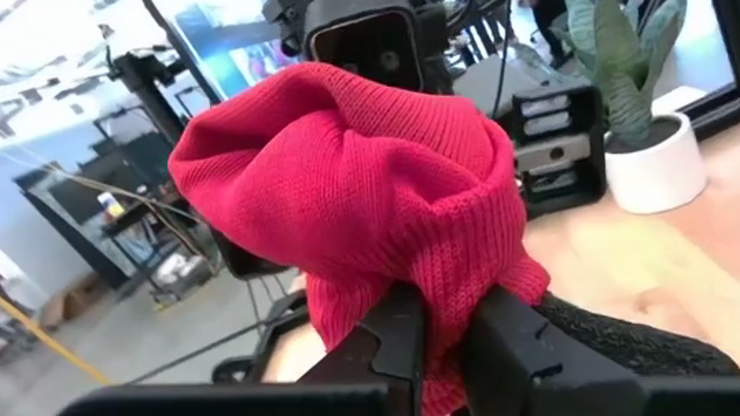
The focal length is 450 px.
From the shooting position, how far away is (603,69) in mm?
418

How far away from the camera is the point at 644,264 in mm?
409

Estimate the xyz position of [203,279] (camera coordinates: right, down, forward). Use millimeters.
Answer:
(-1592, 687, 4347)

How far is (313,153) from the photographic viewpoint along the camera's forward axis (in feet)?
0.283

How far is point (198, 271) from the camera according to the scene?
4.323m

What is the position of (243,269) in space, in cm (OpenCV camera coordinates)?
(-6.1, 3.0, 21.8)

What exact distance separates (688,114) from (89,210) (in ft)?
15.466

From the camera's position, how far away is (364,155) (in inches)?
3.27

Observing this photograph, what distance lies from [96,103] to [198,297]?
226.0 cm

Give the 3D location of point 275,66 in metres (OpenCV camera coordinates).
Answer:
(-0.236, -0.354, 1.121)

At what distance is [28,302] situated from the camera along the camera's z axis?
5.039 metres

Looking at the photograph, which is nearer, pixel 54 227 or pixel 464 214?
pixel 464 214

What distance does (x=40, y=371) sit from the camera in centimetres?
454.7

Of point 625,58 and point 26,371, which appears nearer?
point 625,58

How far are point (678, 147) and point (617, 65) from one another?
10.9cm

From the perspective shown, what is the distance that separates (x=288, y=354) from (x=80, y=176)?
170.27 inches

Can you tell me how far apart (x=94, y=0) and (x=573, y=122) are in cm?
511.5

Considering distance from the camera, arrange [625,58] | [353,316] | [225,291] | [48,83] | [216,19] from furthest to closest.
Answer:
1. [48,83]
2. [225,291]
3. [216,19]
4. [625,58]
5. [353,316]

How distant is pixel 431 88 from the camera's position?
206 millimetres

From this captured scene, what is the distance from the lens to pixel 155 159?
4570mm

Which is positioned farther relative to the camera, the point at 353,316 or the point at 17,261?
the point at 17,261

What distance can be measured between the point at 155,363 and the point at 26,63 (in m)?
3.205

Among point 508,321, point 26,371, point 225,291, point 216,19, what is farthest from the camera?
point 26,371
